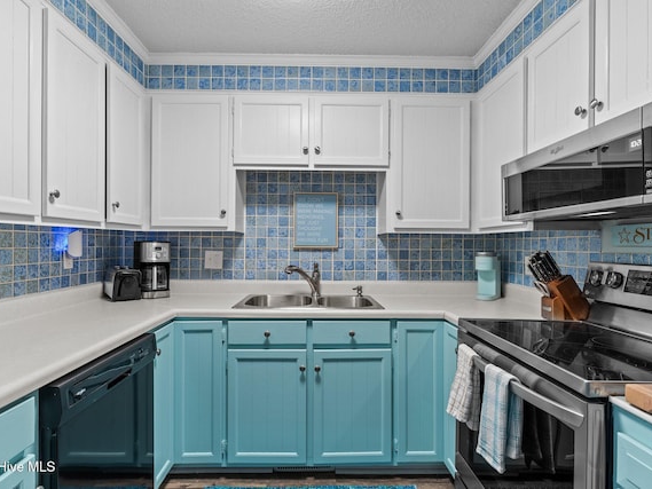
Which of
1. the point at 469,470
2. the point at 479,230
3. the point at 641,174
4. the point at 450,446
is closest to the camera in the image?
the point at 641,174

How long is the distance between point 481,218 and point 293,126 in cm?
121

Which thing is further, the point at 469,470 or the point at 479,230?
the point at 479,230

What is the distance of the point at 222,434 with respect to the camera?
2.10m

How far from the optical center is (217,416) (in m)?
2.10

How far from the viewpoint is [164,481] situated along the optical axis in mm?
2108

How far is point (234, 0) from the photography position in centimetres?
197

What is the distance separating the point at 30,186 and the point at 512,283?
2437 millimetres

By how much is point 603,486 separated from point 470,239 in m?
1.87

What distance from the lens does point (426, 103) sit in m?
2.48

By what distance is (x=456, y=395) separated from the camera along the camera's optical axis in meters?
1.67

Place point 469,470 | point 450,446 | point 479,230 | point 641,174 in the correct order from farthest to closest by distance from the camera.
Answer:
point 479,230 → point 450,446 → point 469,470 → point 641,174

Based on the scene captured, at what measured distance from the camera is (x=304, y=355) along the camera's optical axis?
2.11 m

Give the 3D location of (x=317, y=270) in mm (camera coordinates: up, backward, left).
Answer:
(-168, -2652, 52)

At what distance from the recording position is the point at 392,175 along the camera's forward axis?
248cm

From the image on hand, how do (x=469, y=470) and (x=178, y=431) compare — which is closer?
(x=469, y=470)

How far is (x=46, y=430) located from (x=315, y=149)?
6.08 ft

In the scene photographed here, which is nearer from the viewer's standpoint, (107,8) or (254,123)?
(107,8)

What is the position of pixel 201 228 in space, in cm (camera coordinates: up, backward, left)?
(10, -246, 74)

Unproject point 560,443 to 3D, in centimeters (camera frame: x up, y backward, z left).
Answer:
(-55, -117, -65)

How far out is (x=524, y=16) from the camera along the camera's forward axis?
80.2 inches

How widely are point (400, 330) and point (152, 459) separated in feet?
4.21

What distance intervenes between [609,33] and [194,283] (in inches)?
94.4
